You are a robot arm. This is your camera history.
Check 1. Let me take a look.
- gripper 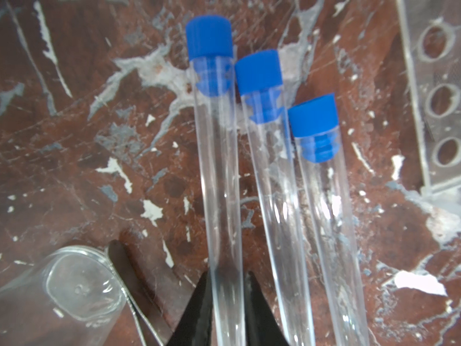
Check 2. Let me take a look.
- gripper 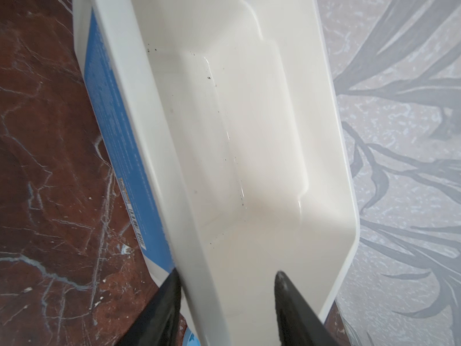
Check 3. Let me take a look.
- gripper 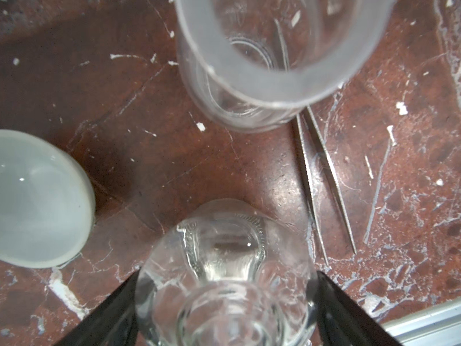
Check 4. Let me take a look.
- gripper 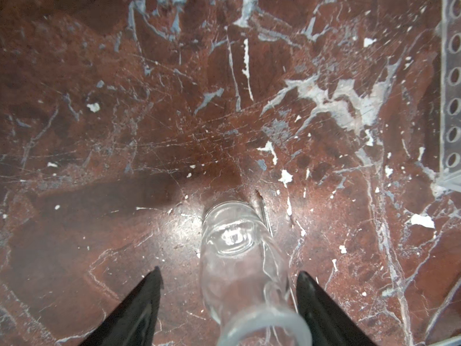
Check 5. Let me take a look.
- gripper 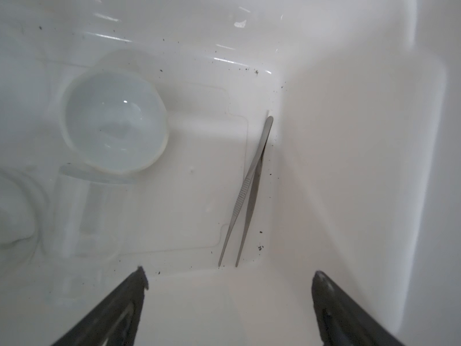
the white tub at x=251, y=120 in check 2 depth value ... 299 mm
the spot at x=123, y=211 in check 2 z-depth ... 222 mm
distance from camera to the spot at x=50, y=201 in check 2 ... 181 mm
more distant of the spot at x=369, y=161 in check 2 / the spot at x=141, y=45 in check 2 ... The spot at x=369, y=161 in check 2
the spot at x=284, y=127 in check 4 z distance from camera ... 130 mm
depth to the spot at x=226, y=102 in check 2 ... 319 mm
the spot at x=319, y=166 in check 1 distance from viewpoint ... 83 mm
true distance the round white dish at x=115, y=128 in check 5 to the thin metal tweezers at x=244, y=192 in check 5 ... 120 mm
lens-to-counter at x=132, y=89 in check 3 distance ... 103 mm
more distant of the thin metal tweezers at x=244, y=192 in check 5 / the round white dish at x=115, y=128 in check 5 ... The thin metal tweezers
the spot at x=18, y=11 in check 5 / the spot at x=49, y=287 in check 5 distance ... 182 mm
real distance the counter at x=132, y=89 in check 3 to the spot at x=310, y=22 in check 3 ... 100 mm
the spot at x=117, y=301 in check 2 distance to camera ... 211 mm
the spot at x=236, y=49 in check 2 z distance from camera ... 277 mm
